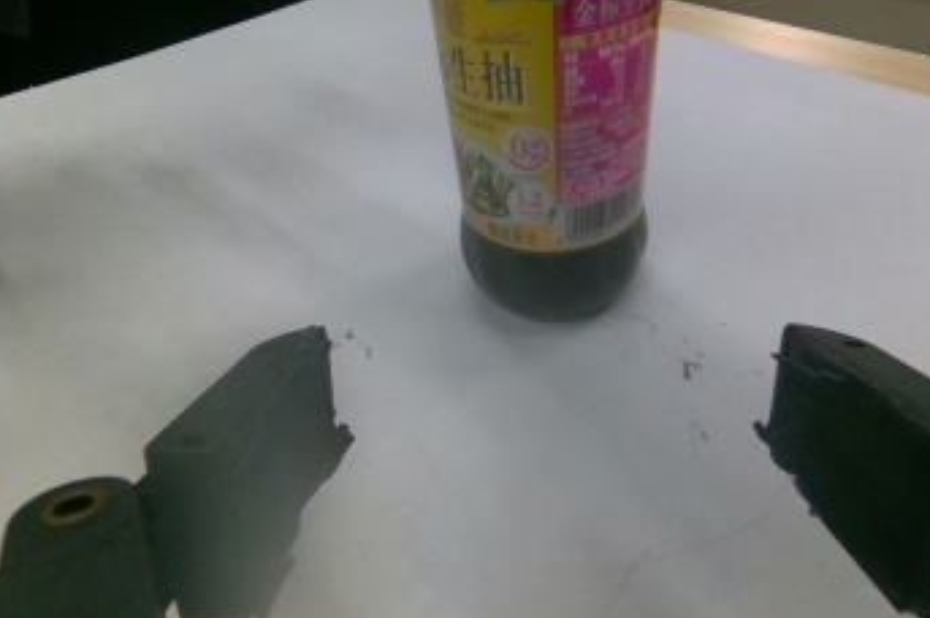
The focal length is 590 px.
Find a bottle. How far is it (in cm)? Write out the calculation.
Position in the image: (549, 161)
Edge pixels: (456, 159), (646, 159)
Apparent size = 646 - 456 = 190 px
Physical size ~ 5.5 cm
Distance from the camera = focal length * physical size / apparent size = 590 * 5.5 / 190 = 17.1 cm
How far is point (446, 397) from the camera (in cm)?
19.1
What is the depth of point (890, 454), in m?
0.07
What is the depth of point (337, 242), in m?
0.26
